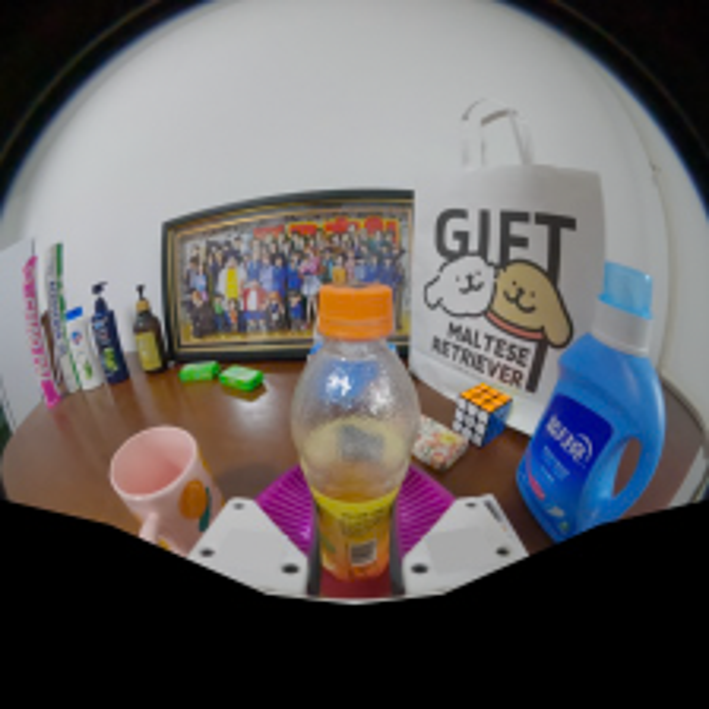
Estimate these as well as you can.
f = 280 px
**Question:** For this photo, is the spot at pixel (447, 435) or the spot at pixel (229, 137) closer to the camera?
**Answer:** The spot at pixel (447, 435)

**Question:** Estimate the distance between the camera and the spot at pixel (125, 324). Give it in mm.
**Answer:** 633 mm

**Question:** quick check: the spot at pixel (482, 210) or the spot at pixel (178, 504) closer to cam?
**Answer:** The spot at pixel (178, 504)

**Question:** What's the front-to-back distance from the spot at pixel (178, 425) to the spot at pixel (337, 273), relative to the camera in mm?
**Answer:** 191 mm

